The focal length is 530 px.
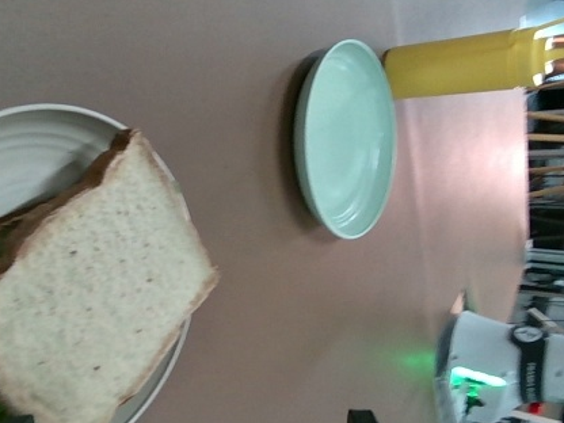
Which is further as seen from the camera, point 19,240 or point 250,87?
point 250,87

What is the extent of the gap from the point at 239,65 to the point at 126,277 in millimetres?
219

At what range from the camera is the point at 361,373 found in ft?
2.126

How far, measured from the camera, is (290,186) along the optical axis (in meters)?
0.496

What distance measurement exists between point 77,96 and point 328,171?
0.293 meters

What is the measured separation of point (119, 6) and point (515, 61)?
1.390 feet

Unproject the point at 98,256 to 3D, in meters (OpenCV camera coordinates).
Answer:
(-0.094, 0.023, 0.259)

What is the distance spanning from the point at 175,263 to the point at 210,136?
0.130 metres

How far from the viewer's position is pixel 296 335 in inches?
20.37

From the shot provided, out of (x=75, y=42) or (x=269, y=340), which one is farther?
(x=269, y=340)

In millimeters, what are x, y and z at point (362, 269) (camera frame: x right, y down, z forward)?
(94, 69, 637)

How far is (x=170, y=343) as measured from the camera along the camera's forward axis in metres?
0.303

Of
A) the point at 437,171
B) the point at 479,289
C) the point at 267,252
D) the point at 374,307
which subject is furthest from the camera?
the point at 479,289

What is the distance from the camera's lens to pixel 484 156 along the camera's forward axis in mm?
1090

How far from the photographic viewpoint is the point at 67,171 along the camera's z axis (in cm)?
29.1

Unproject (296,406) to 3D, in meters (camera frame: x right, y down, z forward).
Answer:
(0.014, 0.195, 0.524)

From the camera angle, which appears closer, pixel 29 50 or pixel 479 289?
pixel 29 50

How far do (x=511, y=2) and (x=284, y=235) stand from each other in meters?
1.009

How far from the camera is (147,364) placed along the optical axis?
0.287 metres

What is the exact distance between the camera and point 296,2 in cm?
49.1

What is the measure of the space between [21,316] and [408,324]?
639 millimetres

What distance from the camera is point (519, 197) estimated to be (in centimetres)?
140.6

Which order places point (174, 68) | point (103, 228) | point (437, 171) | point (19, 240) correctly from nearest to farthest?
1. point (19, 240)
2. point (103, 228)
3. point (174, 68)
4. point (437, 171)
